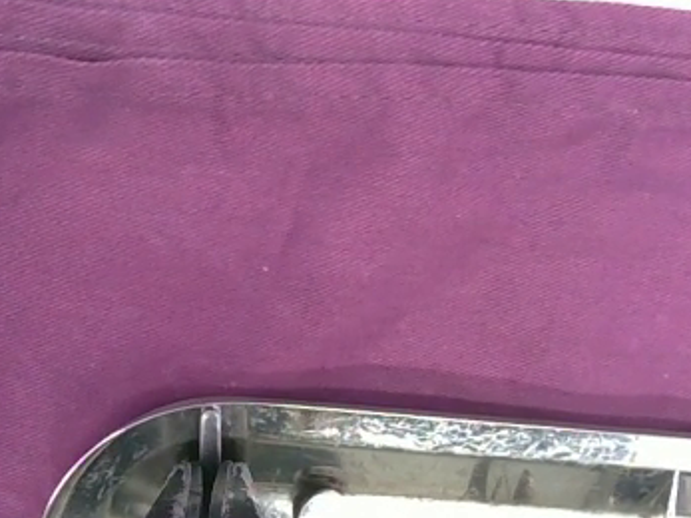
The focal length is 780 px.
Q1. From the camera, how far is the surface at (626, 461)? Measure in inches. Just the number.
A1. 6.1

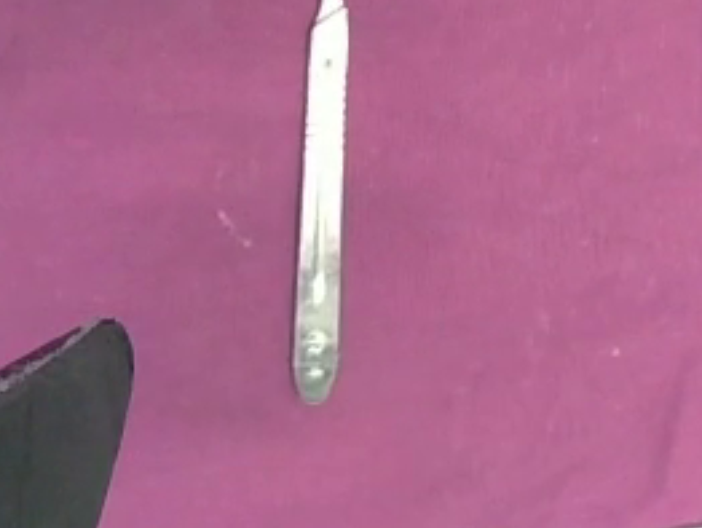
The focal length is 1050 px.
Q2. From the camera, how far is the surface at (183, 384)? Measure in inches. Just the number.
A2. 11.1

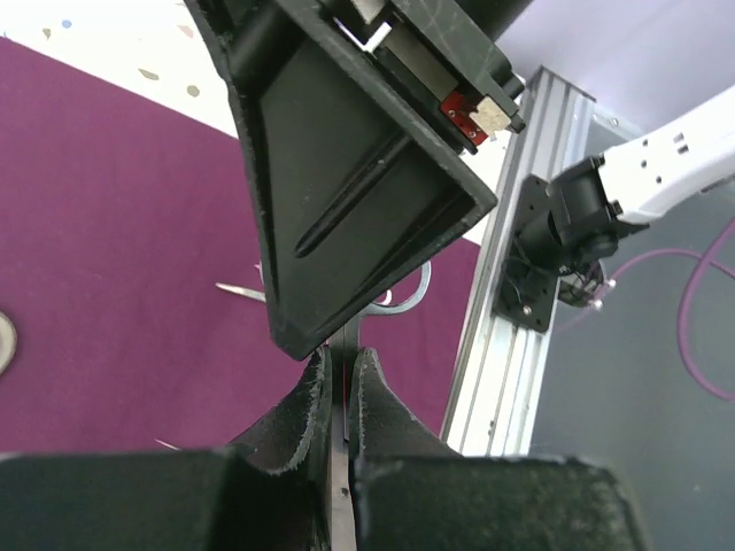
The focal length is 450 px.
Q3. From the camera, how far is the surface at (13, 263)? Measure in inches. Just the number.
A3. 14.4

